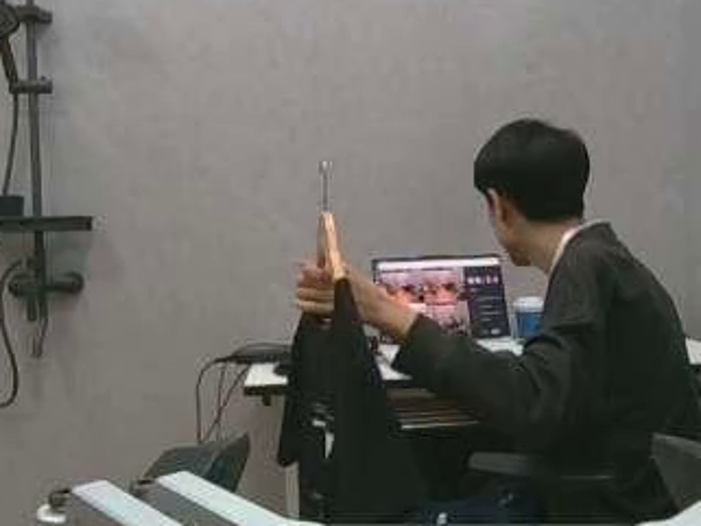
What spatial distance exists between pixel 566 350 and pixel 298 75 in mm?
1376

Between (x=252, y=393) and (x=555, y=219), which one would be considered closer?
(x=555, y=219)

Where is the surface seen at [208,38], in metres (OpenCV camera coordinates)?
(-0.384, -0.616, 2.357)

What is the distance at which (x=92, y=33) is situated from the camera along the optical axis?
2346mm

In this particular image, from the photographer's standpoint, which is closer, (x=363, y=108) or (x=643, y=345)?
(x=643, y=345)

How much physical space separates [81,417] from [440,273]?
1.060 m

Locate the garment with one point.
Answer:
(335, 424)

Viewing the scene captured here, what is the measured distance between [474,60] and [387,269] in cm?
67.5

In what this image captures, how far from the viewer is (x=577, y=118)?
238.3 cm

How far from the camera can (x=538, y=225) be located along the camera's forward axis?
1476mm

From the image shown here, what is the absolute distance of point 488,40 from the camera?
238.5 centimetres

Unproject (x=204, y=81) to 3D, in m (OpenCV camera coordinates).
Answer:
(-0.396, -0.497, 2.363)

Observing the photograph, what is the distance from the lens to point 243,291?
2396 mm

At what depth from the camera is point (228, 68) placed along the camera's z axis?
2363 millimetres

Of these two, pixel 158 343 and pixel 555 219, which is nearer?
pixel 555 219

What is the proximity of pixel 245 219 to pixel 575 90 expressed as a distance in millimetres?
1001

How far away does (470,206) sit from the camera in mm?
2396

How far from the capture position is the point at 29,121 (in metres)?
2.301
